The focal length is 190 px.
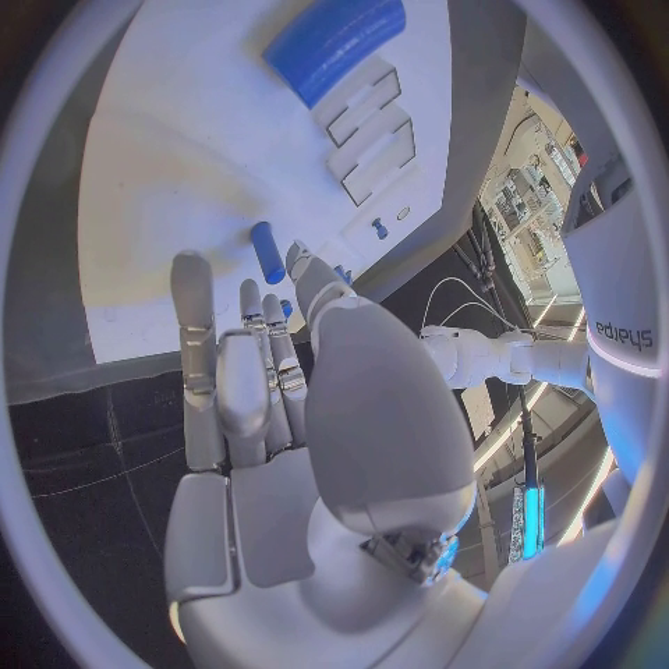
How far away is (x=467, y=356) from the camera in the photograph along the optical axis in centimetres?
32.1

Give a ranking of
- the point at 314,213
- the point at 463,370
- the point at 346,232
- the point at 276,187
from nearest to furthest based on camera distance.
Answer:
1. the point at 276,187
2. the point at 314,213
3. the point at 346,232
4. the point at 463,370

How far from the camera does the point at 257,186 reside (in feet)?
0.367

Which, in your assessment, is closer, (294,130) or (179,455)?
(294,130)

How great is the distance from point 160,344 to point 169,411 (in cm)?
57.6

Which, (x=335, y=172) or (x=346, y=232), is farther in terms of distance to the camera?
(x=346, y=232)

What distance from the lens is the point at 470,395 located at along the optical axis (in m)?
0.918

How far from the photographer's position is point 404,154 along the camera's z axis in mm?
121

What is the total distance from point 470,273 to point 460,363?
0.473 meters

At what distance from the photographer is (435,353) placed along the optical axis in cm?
32.0

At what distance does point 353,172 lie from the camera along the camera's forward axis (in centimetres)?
11.8

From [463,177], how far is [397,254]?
18.6 cm

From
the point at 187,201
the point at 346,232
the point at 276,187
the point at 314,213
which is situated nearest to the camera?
the point at 187,201

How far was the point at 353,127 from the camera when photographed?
0.094 meters

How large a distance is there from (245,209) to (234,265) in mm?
54

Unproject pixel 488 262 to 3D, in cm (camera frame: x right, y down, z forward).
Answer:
(61.5, -22.0, 54.3)

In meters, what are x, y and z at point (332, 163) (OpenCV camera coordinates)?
(0.004, -0.104, 0.121)

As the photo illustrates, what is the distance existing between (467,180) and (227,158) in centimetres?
36.3

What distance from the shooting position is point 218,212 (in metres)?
0.110

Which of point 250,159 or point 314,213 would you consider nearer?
point 250,159

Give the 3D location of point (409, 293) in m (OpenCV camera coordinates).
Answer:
(0.328, -0.132, 0.708)

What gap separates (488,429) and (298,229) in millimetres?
1402

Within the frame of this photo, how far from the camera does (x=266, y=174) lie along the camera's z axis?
0.356 feet
